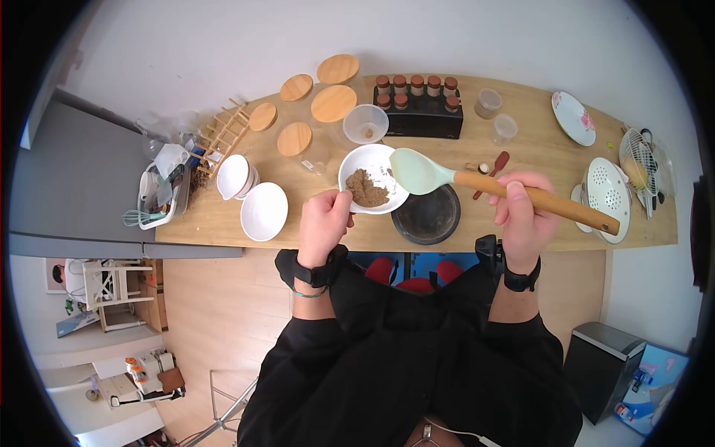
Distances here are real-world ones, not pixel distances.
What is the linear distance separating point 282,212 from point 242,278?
128.0 cm

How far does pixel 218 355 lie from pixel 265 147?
2.094 m

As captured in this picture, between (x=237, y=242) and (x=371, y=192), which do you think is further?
(x=237, y=242)

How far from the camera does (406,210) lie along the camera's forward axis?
482 millimetres

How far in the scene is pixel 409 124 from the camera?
0.494 m

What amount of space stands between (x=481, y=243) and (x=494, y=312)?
5.31 inches

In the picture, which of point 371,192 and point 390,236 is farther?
point 390,236

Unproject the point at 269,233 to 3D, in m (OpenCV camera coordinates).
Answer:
(-0.221, -0.002, 0.529)

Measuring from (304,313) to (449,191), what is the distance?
34.6cm

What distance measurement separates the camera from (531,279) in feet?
0.690

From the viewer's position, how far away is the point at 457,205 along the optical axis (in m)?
0.415

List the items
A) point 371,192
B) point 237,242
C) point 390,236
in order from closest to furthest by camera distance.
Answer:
point 371,192
point 390,236
point 237,242

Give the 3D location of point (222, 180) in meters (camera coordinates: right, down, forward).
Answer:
(-0.370, -0.144, 0.522)

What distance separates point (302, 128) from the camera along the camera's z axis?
46.0 centimetres

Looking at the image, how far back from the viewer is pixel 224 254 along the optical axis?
1.533m

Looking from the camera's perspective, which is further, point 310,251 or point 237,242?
point 237,242

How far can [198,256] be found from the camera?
5.282ft

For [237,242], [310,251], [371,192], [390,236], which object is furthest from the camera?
[237,242]

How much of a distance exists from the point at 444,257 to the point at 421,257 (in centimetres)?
11.5

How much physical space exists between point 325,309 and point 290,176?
382 millimetres

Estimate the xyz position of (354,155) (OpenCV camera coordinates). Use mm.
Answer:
(-9, -125, 346)

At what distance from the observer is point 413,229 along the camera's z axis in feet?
1.556

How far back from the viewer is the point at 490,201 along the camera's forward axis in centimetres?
20.7
